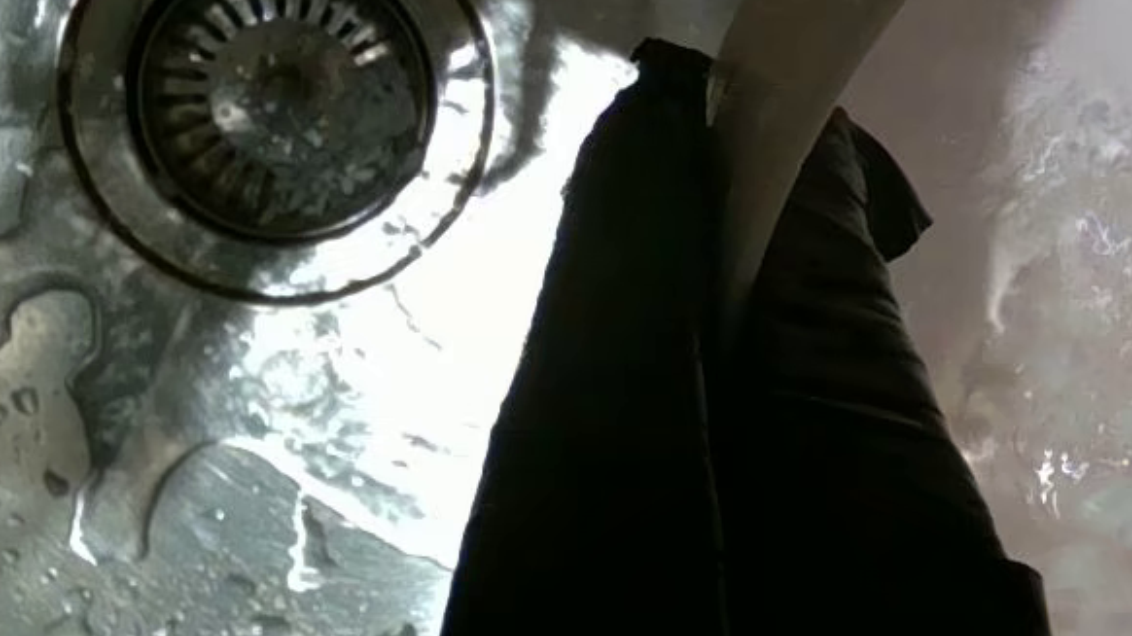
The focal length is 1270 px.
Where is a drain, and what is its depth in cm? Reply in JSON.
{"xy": [271, 53], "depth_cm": 35.7}
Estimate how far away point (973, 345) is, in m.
0.171
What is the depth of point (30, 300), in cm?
35.9
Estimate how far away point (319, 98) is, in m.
0.361
